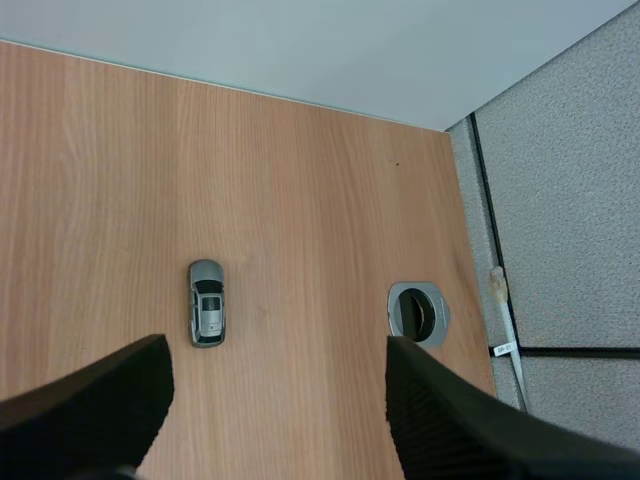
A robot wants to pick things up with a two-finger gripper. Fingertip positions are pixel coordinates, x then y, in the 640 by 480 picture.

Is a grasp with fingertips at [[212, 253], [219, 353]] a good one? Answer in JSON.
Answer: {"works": true}

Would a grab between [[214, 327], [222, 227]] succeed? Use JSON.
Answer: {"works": false, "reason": "finger_hits_object"}

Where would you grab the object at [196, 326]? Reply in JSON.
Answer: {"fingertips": [[173, 303], [233, 302]]}

